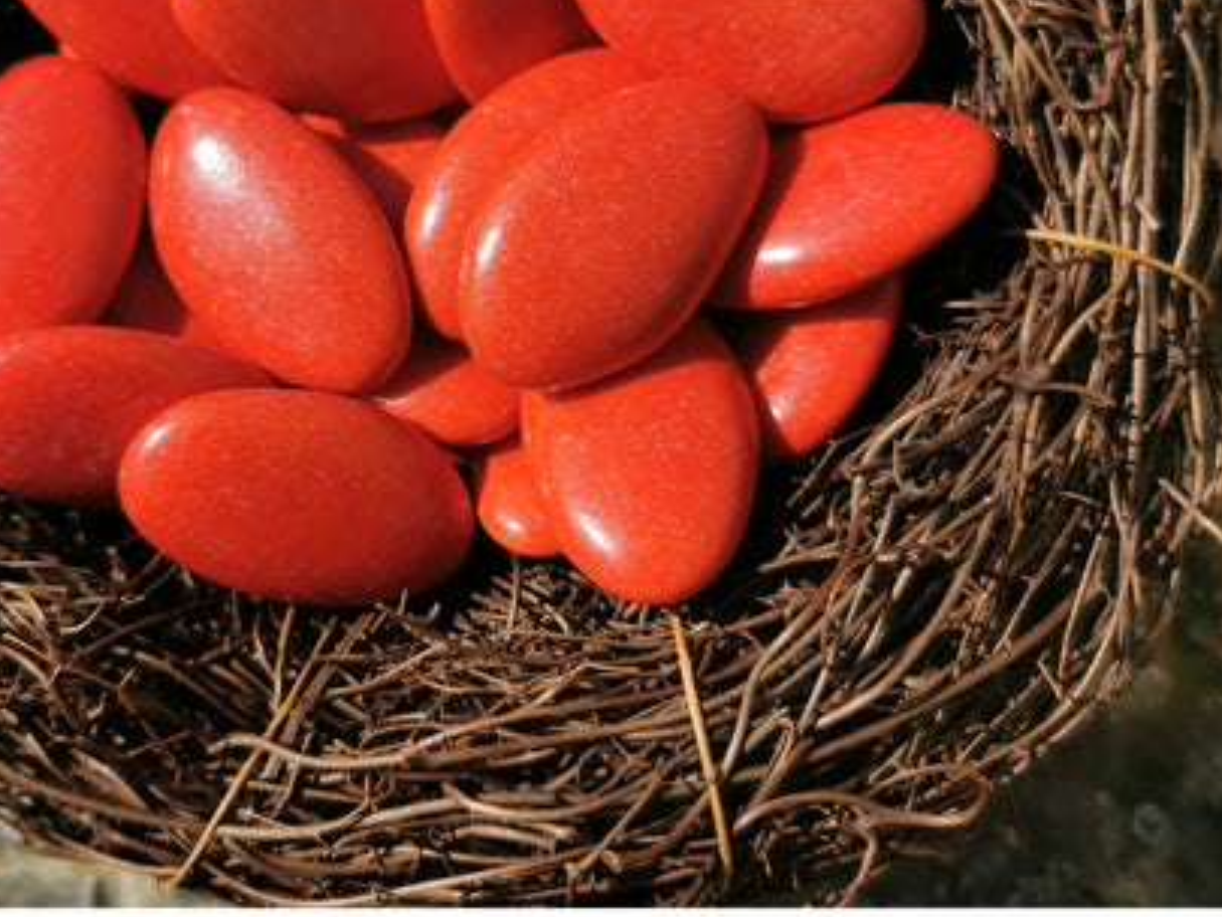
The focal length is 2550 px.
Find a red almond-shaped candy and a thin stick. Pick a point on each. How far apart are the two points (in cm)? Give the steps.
Red almond-shaped candy: pixel (297, 496), depth ~ 20.1 cm
Thin stick: pixel (704, 746), depth ~ 19.2 cm
Gap across the image ~ 3.6 cm
Depth gap = 20.1 - 19.2 = 0.9 cm
Straight-line distance = sqrt(gap across the image**2 + depth gap**2) = sqrt(3.6**2 + 0.9**2) = 3.7 cm
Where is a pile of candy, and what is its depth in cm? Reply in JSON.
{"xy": [439, 185], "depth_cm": 20.4}
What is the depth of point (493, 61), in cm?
20.9
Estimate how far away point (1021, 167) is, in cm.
20.3
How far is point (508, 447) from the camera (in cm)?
21.2
